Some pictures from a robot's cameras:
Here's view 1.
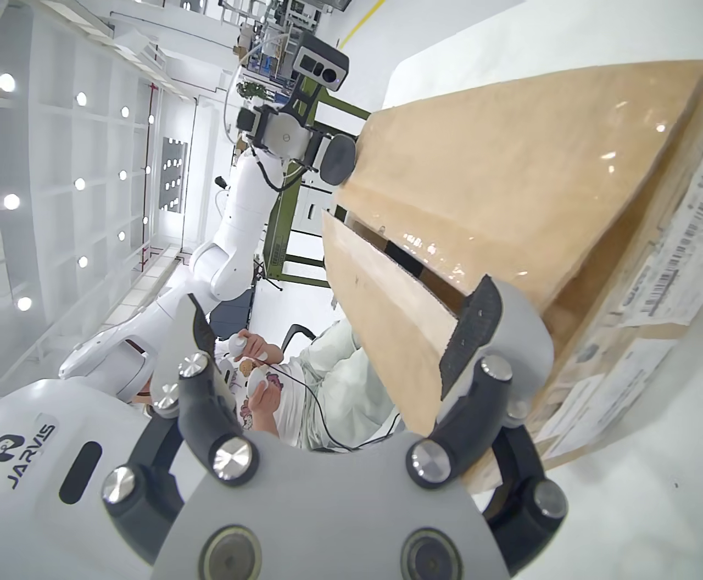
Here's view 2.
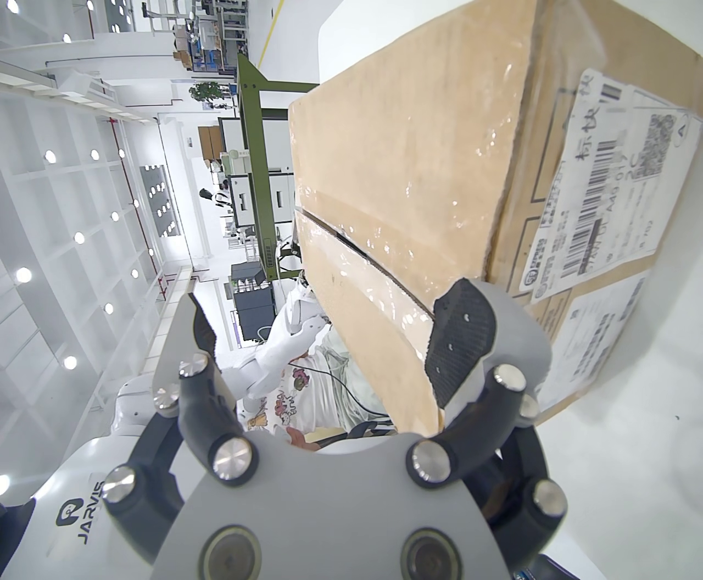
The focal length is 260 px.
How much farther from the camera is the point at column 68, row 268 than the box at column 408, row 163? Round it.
I'd say 408 cm.

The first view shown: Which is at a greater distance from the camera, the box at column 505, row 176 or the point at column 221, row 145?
I think the point at column 221, row 145.

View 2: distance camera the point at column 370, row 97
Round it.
Approximately 13 cm.

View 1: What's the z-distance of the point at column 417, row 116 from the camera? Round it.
About 23 cm from the camera.

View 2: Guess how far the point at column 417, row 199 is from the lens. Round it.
Estimated at 12 cm.

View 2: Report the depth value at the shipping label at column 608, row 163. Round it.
Depth: 9 cm.

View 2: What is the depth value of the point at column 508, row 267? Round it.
10 cm, roughly.

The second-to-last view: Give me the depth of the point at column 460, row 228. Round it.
16 cm from the camera.

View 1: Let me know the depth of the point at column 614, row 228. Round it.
Roughly 9 cm from the viewpoint.

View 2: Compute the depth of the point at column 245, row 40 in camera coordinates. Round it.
Somewhere near 483 cm.

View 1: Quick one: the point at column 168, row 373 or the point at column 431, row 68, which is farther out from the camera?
The point at column 431, row 68 sits farther back.

